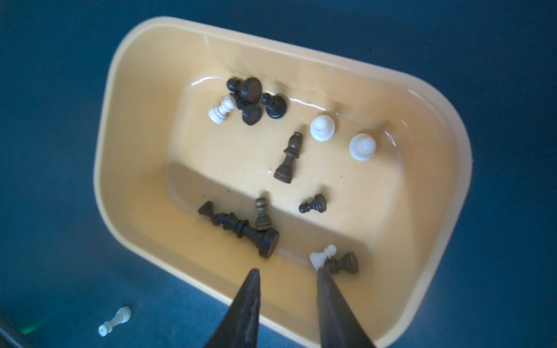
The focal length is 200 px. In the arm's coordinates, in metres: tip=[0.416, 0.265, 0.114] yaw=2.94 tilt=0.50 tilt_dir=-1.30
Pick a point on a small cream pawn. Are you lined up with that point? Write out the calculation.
Small cream pawn: at (318, 257)
Going straight down, the gripper lands at: (306, 226)
Gap right in the picture ≈ 0.012 m
Gap up in the picture ≈ -0.024 m
Picture right, in the arm's axes = (cos(yaw), sin(yaw)) = (cos(2.94), sin(2.94)) = (-0.980, 0.200)
Picture up, in the arm's axes = (-sin(yaw), cos(yaw)) = (-0.200, -0.980)
Move = gap right * picture right + gap up * picture up = 0.012 * (-0.980, 0.200) + (-0.024) * (-0.200, -0.980) = (-0.007, 0.026) m
Goal = tip + move = (0.416, 0.265) + (-0.007, 0.026) = (0.409, 0.291) m
Distance to move = sqrt((-0.007)^2 + 0.026^2) = 0.027 m
Lined up (within 0.02 m)? 0.027 >= 0.02, so no
